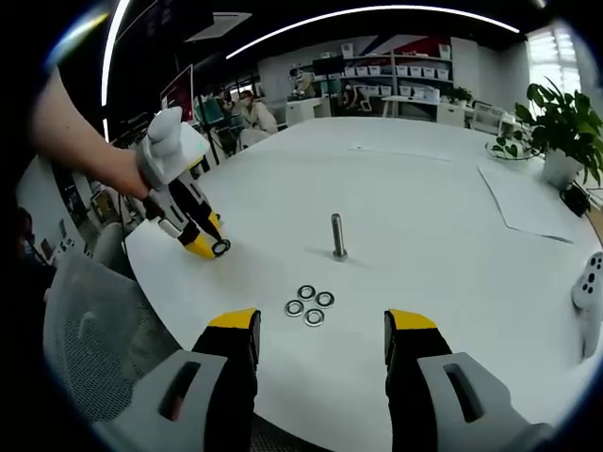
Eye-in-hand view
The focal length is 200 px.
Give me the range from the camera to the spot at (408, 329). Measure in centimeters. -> Looks like 8.1 cm.
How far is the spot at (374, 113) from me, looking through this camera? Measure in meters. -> I'd say 4.291 m.
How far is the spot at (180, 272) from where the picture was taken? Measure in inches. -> It's 10.0 in away.
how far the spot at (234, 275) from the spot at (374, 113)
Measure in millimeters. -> Estimated: 5230 mm.
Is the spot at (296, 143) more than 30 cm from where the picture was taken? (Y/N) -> Y
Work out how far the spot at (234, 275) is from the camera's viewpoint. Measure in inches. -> I'd say 9.4 in.
